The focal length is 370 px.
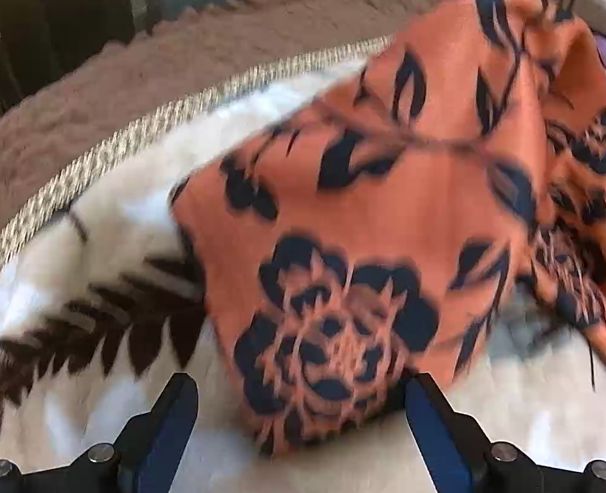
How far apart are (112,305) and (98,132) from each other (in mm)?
99

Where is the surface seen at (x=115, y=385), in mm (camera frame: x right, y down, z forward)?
(-72, 51, 121)

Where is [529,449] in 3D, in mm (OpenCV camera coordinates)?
(101, 86, 122)

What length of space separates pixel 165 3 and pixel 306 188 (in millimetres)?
697

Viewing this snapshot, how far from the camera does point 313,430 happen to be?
0.358 ft

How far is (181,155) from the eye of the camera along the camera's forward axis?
0.565ft

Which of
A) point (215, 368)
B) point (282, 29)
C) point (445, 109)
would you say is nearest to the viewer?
point (445, 109)

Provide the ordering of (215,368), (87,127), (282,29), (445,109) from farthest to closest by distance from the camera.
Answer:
(282,29) → (87,127) → (215,368) → (445,109)

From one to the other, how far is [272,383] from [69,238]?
0.110 metres

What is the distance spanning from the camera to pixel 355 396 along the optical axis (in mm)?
108

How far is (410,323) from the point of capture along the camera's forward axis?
0.352ft

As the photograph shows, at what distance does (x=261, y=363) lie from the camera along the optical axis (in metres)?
0.112

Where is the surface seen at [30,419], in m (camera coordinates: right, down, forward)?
(-0.118, 0.071, 0.114)

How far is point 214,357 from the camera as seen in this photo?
0.130 metres

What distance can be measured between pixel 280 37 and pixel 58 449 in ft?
1.015

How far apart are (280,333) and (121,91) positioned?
0.179 m

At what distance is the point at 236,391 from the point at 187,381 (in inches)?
0.82

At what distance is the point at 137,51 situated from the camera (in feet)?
0.728

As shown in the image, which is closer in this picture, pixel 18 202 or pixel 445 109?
pixel 445 109

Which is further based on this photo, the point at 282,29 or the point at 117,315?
the point at 282,29

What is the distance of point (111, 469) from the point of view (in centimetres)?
6.1

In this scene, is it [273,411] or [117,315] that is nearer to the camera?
[273,411]

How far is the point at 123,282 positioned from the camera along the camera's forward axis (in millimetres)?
138
